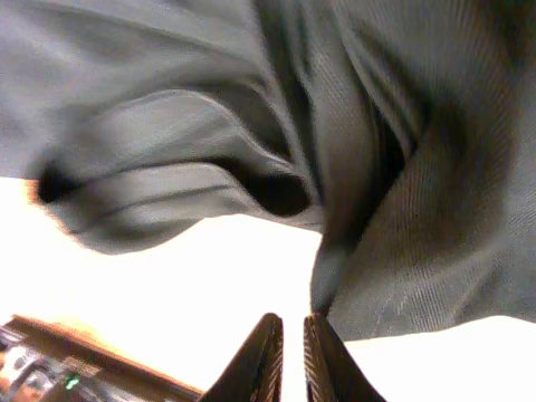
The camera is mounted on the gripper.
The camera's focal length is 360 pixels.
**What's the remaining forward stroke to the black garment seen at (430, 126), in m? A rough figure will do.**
0.03 m forward.

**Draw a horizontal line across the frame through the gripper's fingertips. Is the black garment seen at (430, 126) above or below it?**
Above.

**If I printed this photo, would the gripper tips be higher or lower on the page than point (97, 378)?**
Higher.

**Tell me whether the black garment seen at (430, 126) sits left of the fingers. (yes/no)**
No

